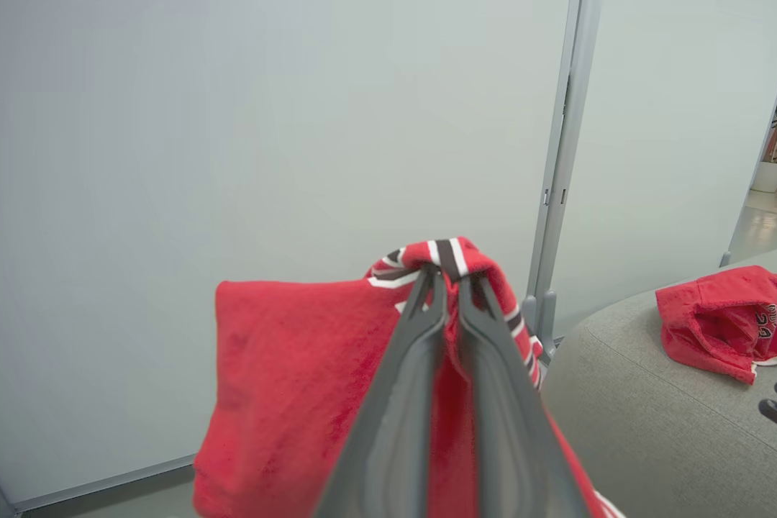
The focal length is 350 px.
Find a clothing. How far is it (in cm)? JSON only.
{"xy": [736, 314], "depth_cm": 41.8}
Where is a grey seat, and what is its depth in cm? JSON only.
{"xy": [681, 450], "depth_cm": 40.9}
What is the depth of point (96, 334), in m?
0.451
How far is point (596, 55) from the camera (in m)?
0.710
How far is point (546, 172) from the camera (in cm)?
76.2
